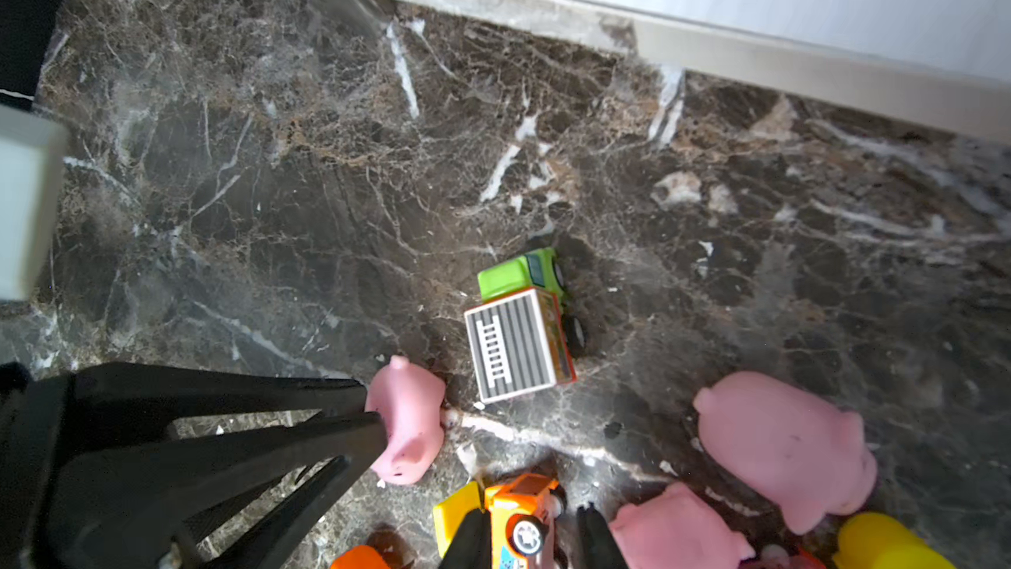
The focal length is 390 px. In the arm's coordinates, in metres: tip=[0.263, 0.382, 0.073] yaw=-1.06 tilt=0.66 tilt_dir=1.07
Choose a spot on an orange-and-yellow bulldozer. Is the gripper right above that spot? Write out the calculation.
Orange-and-yellow bulldozer: pixel (520, 515)
Going straight down, the gripper lands at: (588, 455)
Gap right in the image ≈ -0.016 m
Gap up in the image ≈ -0.013 m
Image right, in the arm's axes = (cos(yaw), sin(yaw)) = (cos(-1.06), sin(-1.06)) = (0.489, -0.872)
Image up, in the arm's axes = (-sin(yaw), cos(yaw)) = (0.872, 0.489)
Move = gap right · image right + gap up · image up = -0.016 · (0.489, -0.872) + (-0.013) · (0.872, 0.489) = (-0.019, 0.008) m
Target = tip + move = (0.263, 0.382) + (-0.019, 0.008) = (0.244, 0.390) m
Length of the move = √((-0.019)² + 0.008²) = 0.021 m
Lined up (within 0.02 m)? 0.021 ≥ 0.02, so no
